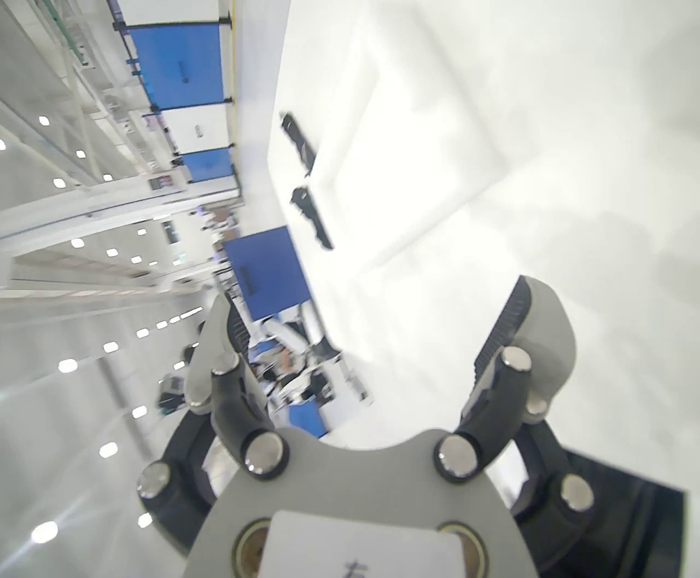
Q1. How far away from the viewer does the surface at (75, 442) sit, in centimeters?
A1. 309.3 cm

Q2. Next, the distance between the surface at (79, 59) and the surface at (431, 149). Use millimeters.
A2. 5948 mm

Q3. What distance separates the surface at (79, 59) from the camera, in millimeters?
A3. 3323 mm

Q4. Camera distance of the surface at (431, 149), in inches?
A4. 7.8 in

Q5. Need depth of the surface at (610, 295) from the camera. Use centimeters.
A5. 13.9 cm

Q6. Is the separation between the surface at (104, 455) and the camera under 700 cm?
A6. Yep

